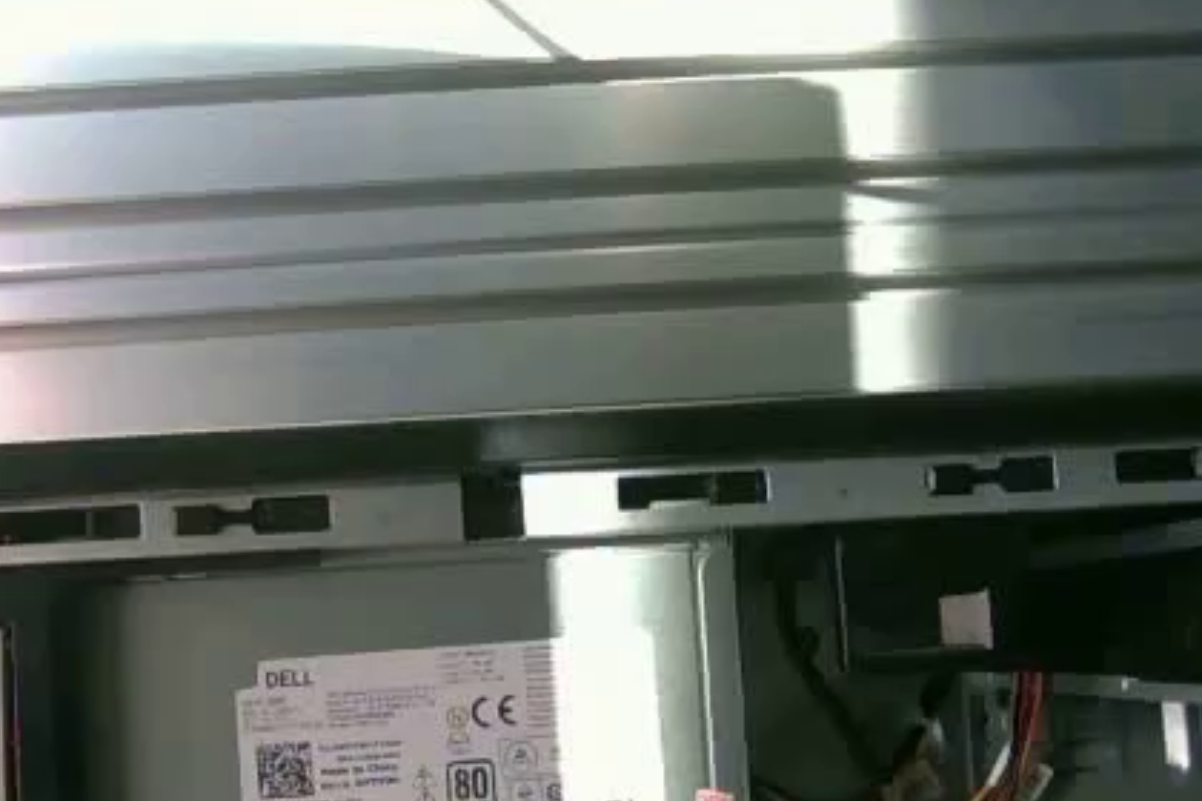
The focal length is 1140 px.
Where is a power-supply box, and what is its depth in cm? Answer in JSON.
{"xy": [410, 756], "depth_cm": 20.8}
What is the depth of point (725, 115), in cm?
38.1
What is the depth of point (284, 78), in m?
0.378
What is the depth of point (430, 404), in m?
0.373
